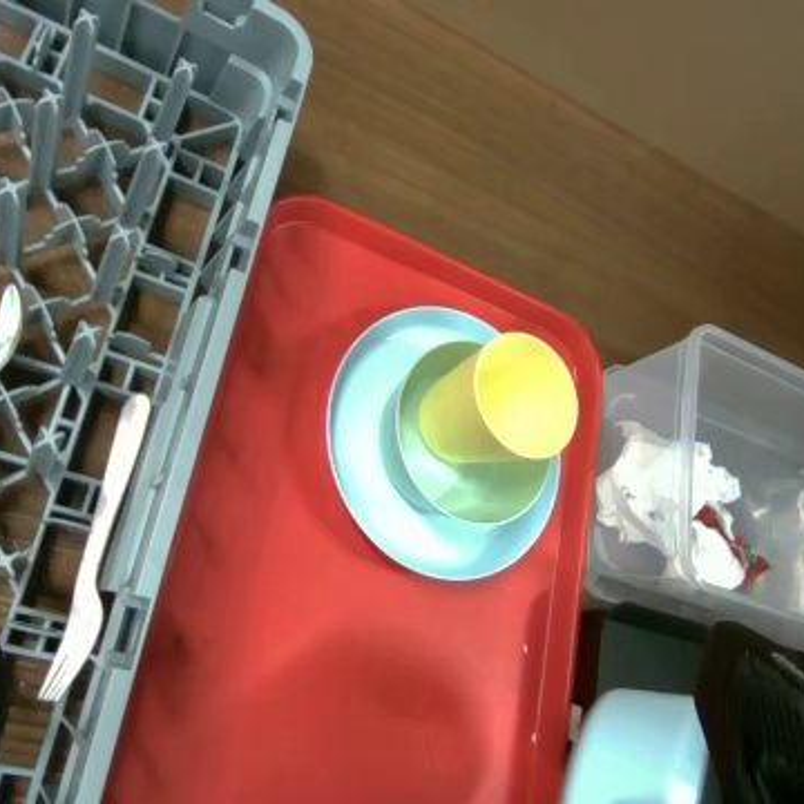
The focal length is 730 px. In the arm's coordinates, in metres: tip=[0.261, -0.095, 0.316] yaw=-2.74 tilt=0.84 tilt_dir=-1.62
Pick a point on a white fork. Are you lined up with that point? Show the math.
White fork: at (85, 621)
Spot straight below the gripper: (83, 618)
Error right in the image ≈ 0.001 m
Error up in the image ≈ -0.001 m
Image right, in the arm's axes = (cos(yaw), sin(yaw)) = (cos(-2.74), sin(-2.74)) = (-0.920, -0.391)
Image up, in the arm's axes = (-sin(yaw), cos(yaw)) = (0.391, -0.920)
Move = error right × image right + error up × image up = 0.001 × (-0.920, -0.391) + (-0.001) × (0.391, -0.920) = (-0.001, 0.001) m
New position = tip + move = (0.261, -0.095) + (-0.001, 0.001) = (0.260, -0.094) m
Length of the move = √((-0.001)² + 0.001²) = 0.001 m
Lined up (within 0.02 m)? 0.001 < 0.02, so yes
